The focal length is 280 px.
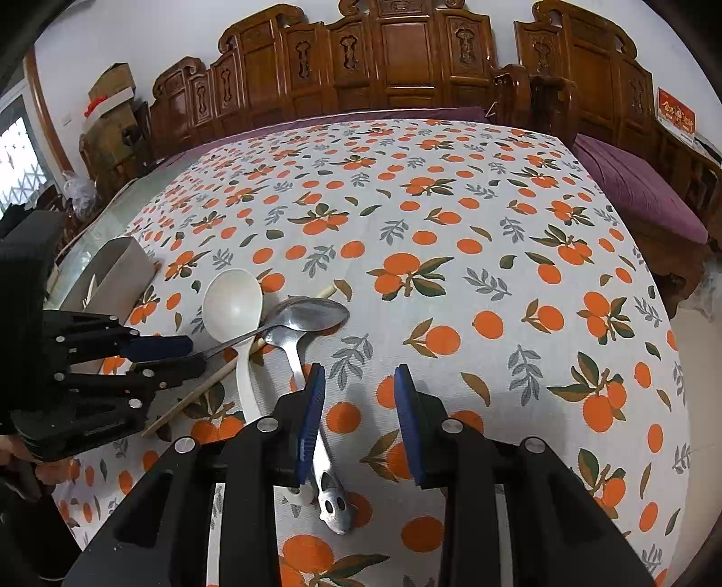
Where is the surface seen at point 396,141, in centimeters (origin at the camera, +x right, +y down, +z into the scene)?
(5.9, -26.1, 38.7)

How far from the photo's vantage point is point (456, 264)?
20.5 centimetres

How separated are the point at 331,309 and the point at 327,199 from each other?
15.9 centimetres

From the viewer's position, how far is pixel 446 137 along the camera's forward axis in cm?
37.9

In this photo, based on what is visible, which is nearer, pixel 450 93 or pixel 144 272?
pixel 144 272

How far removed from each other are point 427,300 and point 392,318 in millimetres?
28

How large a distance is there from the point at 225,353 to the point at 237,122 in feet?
4.94

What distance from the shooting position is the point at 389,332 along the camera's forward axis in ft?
0.58

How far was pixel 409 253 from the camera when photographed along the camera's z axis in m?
0.22

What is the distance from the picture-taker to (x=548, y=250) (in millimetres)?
199

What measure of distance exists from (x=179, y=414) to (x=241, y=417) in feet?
0.19

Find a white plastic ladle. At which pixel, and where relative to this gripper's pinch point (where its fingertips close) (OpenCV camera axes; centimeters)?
(232, 302), offset (-9.6, -3.8, 6.5)

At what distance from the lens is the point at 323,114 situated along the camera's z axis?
1033 mm

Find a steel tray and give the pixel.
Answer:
(118, 270)

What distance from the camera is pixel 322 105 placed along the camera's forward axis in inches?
39.67

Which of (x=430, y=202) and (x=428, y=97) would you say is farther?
(x=428, y=97)

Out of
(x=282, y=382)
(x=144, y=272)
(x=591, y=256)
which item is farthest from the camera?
(x=144, y=272)

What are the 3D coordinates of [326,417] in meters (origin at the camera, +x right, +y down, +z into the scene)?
(-0.019, 0.065, 0.149)

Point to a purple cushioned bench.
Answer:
[640,190]

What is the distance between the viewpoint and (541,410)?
0.418ft
